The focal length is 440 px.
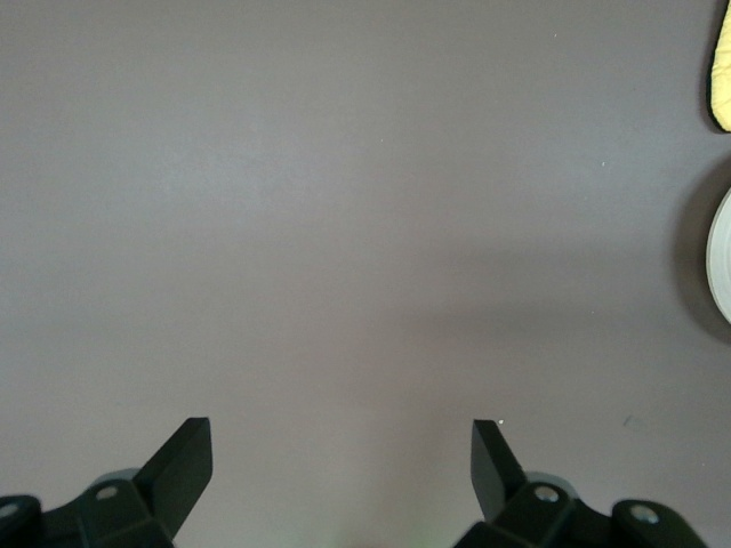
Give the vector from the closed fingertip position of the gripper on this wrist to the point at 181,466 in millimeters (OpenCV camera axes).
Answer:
(-44, -8, -37)

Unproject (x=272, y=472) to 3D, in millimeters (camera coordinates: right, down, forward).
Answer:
(-149, 298, 680)

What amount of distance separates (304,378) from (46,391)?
39.4 centimetres

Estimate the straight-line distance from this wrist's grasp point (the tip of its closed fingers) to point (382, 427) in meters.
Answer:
0.527

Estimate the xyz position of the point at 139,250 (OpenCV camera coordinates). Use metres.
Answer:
(-0.326, -0.040, 0.627)

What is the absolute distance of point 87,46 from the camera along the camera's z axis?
0.584m

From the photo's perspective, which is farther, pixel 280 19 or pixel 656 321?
pixel 656 321

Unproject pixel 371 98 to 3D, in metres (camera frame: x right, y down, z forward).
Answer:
(0.004, -0.240, 0.589)

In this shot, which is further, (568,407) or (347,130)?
(568,407)

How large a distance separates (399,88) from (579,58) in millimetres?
240

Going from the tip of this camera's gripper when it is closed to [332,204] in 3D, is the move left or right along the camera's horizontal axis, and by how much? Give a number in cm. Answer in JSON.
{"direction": "left", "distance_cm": 3.9}

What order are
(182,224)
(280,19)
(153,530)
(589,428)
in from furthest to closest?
(589,428)
(182,224)
(280,19)
(153,530)

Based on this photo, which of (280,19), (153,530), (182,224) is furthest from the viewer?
(182,224)

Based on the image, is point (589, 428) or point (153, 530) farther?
point (589, 428)

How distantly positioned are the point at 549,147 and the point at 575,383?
340 mm

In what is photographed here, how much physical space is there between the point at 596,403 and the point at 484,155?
0.400 meters

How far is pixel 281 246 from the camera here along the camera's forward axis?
0.623 m

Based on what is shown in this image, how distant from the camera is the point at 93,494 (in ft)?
0.344

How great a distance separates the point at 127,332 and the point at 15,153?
0.289m

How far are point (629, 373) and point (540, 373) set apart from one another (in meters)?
0.131

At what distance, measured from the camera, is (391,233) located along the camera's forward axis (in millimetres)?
617

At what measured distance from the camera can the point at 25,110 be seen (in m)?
0.598

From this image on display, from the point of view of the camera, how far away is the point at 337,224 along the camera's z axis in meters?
0.616

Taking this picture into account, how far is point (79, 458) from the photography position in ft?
2.234

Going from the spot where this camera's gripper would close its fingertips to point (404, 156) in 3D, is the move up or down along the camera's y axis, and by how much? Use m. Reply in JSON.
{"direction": "up", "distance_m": 0.228}

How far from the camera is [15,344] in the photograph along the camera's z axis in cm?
65.2

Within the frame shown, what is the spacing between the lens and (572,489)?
677 mm
